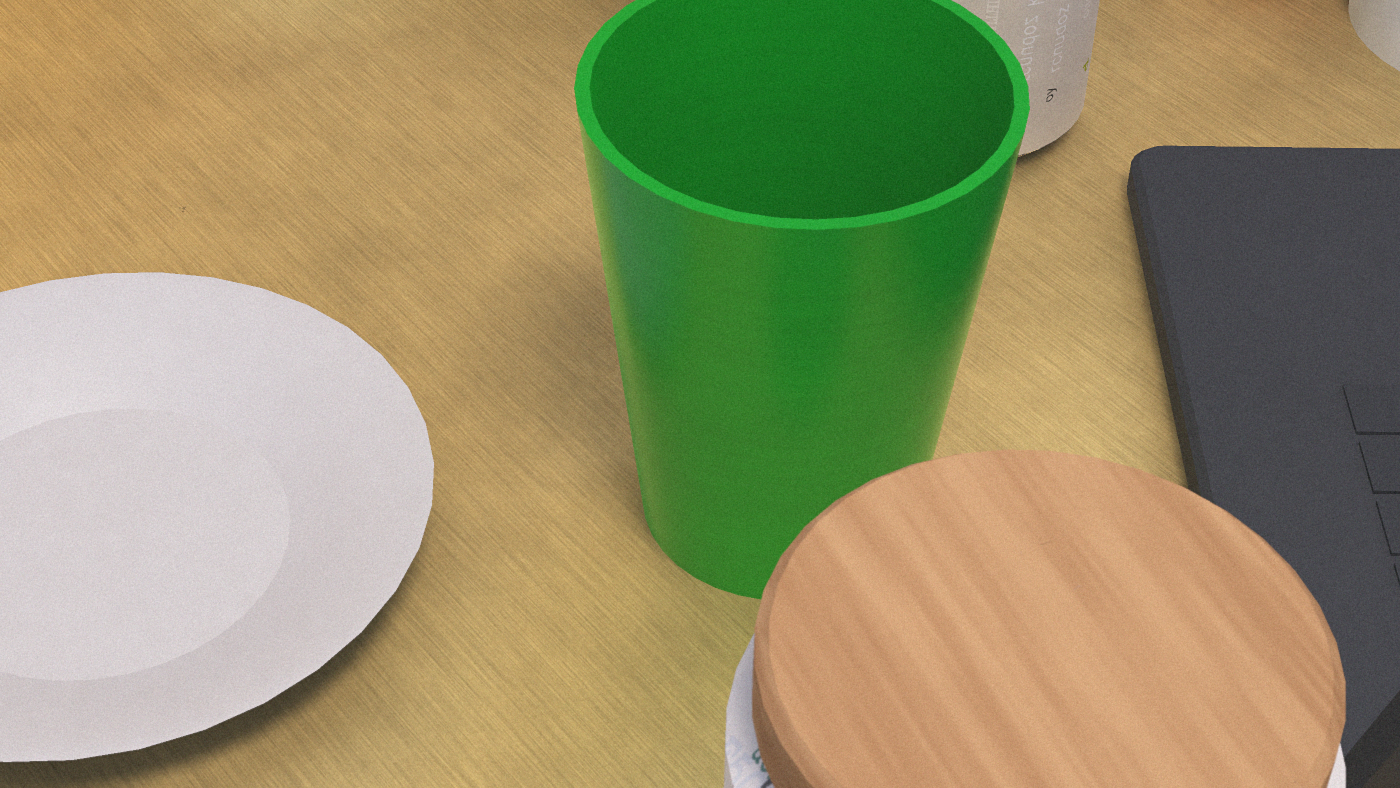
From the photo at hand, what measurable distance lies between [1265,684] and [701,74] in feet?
0.74

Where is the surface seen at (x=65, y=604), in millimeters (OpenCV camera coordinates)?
(-136, 45, 517)

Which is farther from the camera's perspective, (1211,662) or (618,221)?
(618,221)

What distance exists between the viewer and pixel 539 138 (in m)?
0.65

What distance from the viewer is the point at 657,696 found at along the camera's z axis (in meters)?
0.51

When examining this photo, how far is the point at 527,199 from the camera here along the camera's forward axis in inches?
24.74

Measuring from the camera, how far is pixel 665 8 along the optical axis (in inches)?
19.52

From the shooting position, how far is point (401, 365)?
580mm

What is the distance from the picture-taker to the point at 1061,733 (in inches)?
12.53

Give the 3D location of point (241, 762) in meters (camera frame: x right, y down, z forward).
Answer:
(-0.093, 0.075, 0.491)

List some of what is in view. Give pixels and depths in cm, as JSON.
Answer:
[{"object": "cup", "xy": [790, 310], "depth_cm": 45.6}]

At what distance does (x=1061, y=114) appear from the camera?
63.6 centimetres

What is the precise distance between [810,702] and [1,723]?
0.22 meters

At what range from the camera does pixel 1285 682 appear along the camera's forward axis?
1.067 feet

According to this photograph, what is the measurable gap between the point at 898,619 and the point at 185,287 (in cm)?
28.9

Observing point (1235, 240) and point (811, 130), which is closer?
point (811, 130)

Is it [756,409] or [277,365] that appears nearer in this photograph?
[756,409]

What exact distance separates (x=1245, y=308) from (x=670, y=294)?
181 millimetres
